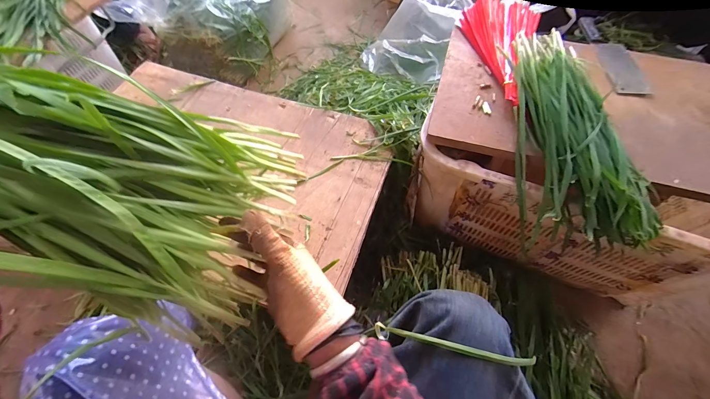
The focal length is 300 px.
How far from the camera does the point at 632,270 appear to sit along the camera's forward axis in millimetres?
575

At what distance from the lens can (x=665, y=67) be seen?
0.643 meters

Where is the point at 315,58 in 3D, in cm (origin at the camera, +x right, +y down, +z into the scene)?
(-16.4, -58.4, 126.0)

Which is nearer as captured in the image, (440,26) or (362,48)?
(440,26)

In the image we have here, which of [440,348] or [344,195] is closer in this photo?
[440,348]

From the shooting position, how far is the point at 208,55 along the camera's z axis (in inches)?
40.32

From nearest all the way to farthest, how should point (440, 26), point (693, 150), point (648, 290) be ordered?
point (693, 150)
point (648, 290)
point (440, 26)

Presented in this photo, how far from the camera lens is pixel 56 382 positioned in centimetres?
31.0

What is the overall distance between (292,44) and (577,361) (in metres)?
1.396

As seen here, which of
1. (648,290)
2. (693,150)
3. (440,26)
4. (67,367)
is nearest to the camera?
(67,367)

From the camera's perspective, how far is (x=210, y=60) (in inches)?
40.78

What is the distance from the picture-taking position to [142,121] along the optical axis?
24.2 cm

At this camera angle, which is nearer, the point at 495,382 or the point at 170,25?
the point at 495,382

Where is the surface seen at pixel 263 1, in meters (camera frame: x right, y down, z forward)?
(-0.318, -0.691, 1.061)

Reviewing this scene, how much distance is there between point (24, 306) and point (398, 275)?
91.2cm

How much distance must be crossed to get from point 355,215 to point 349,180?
0.086 m

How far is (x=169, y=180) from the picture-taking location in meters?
0.254

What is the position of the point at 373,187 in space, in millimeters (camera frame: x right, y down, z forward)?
(39, -24, 630)

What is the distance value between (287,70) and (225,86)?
50.9cm

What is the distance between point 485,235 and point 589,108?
0.323 metres

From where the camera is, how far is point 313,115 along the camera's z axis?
73.5 cm

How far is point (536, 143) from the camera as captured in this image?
1.701 ft

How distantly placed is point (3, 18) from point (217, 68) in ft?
1.612
